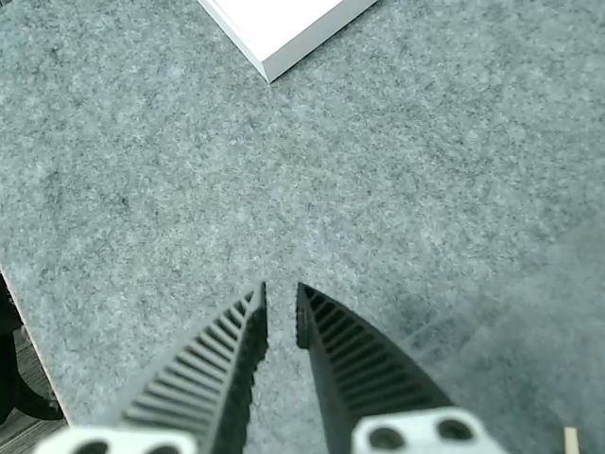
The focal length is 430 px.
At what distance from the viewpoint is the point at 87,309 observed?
8.80 inches

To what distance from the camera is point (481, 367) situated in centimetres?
19.6

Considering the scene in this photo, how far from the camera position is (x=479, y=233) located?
0.681ft

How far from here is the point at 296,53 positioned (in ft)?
0.755

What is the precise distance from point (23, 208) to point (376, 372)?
23.0 cm

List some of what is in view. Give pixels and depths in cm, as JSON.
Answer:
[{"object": "white panel", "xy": [279, 28], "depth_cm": 22.2}]

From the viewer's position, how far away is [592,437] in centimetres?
18.5

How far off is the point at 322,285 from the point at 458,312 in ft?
0.213

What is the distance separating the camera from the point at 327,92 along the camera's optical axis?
0.232 metres

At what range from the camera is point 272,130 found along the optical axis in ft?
0.760

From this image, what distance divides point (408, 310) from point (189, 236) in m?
0.118

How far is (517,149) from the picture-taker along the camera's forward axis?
0.213 meters

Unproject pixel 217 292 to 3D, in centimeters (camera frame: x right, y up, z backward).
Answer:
(-4.3, -3.3, -21.8)

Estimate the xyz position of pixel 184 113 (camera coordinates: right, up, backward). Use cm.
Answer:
(-6.6, 6.4, -24.0)

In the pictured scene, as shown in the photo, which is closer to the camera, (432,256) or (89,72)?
(432,256)

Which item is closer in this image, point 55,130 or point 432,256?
point 432,256

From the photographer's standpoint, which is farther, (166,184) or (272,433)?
(166,184)

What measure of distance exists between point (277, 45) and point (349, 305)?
136mm
